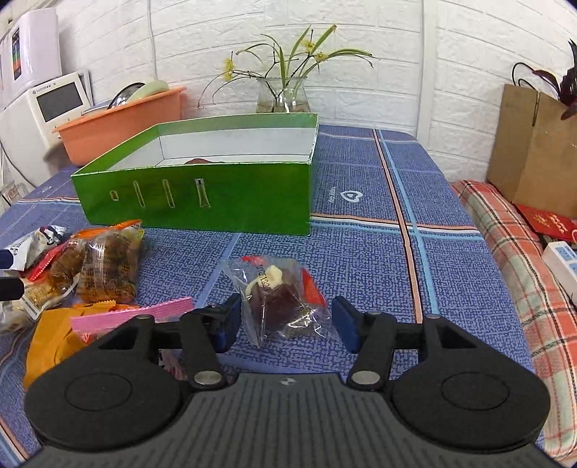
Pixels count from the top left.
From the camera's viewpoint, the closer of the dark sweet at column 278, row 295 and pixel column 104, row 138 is the dark sweet at column 278, row 295.
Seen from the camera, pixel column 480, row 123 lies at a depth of 47.5 cm.
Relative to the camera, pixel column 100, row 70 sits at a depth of 56.7 cm.
